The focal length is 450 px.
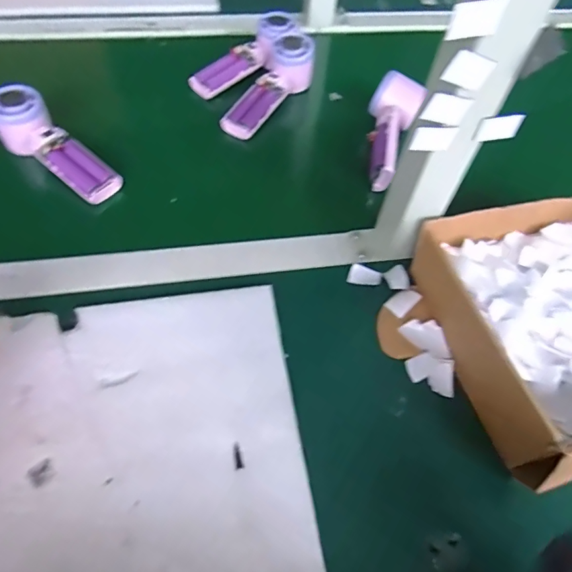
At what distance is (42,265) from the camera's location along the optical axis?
434mm

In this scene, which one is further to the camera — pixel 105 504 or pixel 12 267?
pixel 12 267

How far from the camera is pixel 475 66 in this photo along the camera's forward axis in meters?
0.293

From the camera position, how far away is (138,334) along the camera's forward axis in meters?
0.397

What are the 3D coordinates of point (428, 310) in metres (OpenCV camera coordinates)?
(0.135, 0.024, 0.429)

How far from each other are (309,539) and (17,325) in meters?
0.298

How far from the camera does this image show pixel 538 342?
0.396m

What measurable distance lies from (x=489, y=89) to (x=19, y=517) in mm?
441

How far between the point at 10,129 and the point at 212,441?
0.396m

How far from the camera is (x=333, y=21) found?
27.92 inches

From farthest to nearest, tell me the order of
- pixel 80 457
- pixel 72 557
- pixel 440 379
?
pixel 440 379, pixel 80 457, pixel 72 557

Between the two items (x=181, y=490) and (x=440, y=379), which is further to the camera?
(x=440, y=379)

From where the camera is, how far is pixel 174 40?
66.3cm

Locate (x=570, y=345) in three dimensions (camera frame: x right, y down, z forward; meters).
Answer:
(0.249, 0.052, 0.396)

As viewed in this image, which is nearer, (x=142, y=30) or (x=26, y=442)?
(x=26, y=442)

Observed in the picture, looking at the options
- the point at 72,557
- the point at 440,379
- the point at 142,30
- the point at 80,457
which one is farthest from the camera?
the point at 142,30

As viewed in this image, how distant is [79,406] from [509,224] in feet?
1.393

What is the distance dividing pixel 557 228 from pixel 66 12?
709mm

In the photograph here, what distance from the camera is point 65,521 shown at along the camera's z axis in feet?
1.043

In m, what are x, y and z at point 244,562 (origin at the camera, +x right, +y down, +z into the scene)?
(-0.029, 0.191, 0.314)

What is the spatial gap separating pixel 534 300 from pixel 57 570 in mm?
434

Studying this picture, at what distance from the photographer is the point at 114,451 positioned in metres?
0.346

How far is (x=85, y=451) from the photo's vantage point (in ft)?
1.132
